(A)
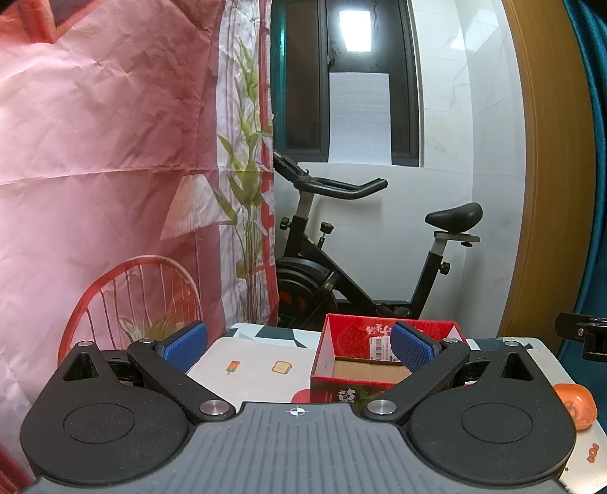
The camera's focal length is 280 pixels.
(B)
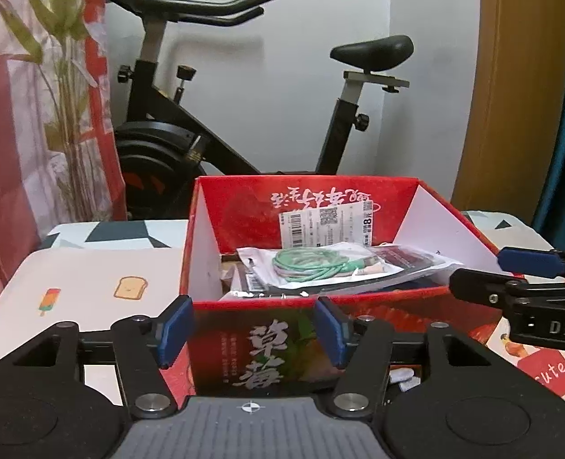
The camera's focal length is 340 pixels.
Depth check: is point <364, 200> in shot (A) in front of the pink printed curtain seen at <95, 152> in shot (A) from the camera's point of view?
No
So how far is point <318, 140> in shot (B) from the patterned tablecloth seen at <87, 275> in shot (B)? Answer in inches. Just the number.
38.9
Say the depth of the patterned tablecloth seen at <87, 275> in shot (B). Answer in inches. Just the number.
15.8
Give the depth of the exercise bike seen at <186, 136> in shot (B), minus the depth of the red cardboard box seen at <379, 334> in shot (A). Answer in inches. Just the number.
11.0
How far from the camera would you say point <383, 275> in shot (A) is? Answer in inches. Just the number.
54.3
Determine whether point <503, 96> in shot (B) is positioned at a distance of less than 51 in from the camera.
Yes
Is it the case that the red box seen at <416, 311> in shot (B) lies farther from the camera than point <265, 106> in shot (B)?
No
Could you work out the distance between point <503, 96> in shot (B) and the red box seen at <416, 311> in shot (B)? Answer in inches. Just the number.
25.7
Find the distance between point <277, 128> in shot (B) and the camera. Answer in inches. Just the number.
46.2
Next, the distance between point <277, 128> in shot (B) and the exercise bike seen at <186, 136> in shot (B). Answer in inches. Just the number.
15.8
